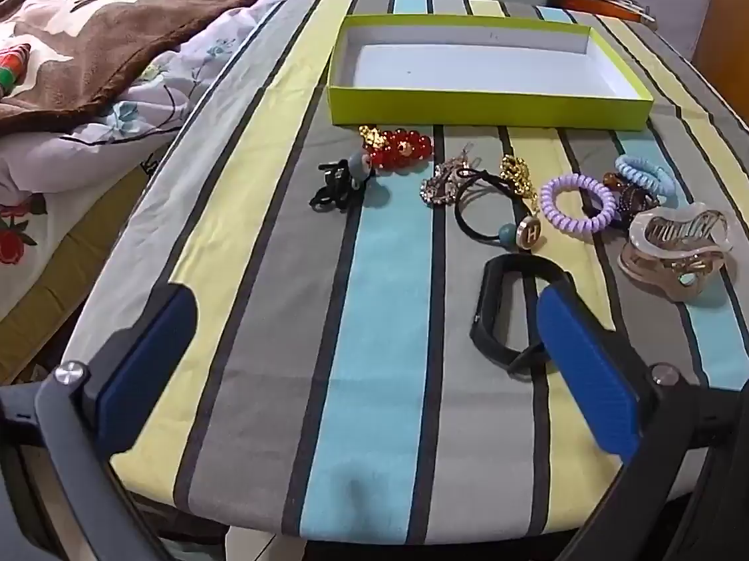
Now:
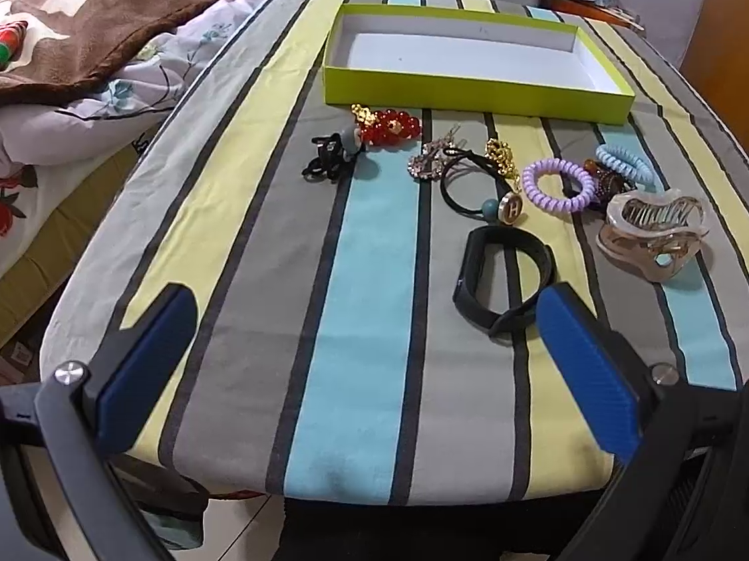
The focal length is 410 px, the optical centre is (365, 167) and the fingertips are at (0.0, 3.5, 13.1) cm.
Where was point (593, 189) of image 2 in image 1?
[613, 206]
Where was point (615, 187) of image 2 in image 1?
[636, 201]
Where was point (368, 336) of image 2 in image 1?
[382, 379]
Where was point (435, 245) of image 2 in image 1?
[450, 278]
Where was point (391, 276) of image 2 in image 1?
[405, 313]
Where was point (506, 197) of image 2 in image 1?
[524, 221]
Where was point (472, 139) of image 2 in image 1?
[487, 157]
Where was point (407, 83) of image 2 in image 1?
[416, 100]
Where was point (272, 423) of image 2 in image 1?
[286, 468]
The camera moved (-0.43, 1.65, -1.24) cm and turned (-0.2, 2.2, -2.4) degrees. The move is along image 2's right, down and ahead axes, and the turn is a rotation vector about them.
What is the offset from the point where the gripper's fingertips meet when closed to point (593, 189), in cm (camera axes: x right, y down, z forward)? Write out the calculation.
In image 1: (613, 206)
Lens distortion: too large to triangulate
Estimated depth ≈ 24.6 cm
Right of the camera ≈ 15.4 cm
Down from the camera ≈ 1.4 cm
Offset = (right, down, depth) - fingertips = (15.4, 1.4, 24.6) - (0.0, 3.5, 13.1) = (15.4, -2.1, 11.5) cm
If I closed now, would that point be between the fingertips? no
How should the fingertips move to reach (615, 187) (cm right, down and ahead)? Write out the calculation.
In image 1: (636, 201)
Lens distortion: too large to triangulate
Estimated depth ≈ 25.8 cm
Right of the camera ≈ 18.2 cm
Down from the camera ≈ 1.4 cm
Offset = (right, down, depth) - fingertips = (18.2, 1.4, 25.8) - (0.0, 3.5, 13.1) = (18.2, -2.1, 12.7) cm
If I closed now, would that point be between the fingertips? no
